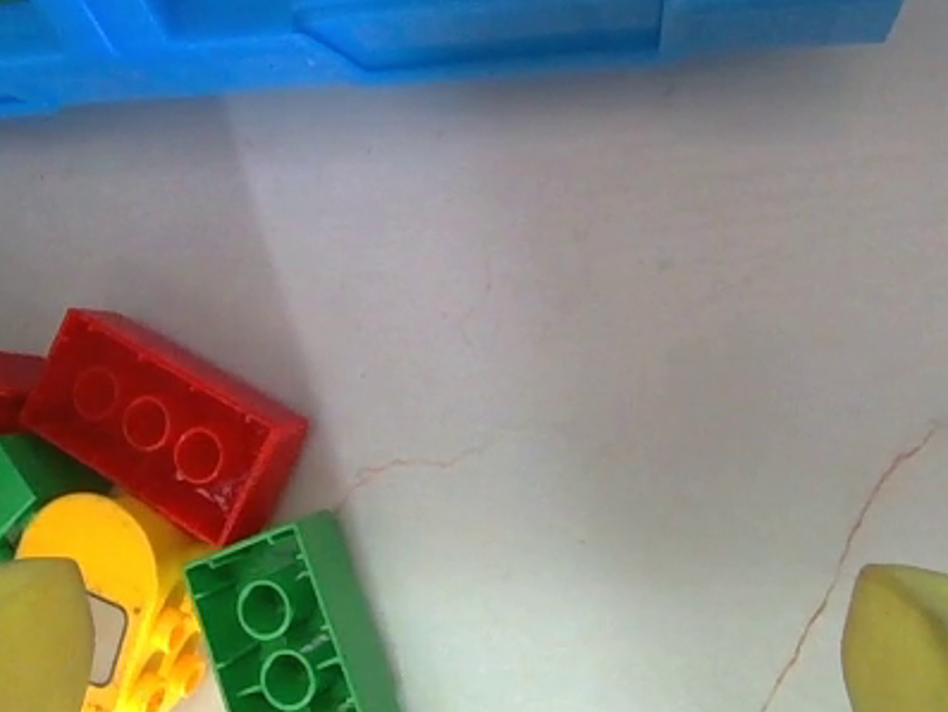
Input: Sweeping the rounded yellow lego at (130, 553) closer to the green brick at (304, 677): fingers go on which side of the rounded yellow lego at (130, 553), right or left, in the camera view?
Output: Left.
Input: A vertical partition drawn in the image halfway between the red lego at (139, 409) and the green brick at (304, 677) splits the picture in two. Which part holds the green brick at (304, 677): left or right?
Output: Right.
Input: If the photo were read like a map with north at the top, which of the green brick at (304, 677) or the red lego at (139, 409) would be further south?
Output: The green brick.
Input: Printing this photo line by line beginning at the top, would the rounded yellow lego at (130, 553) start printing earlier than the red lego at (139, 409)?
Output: No.
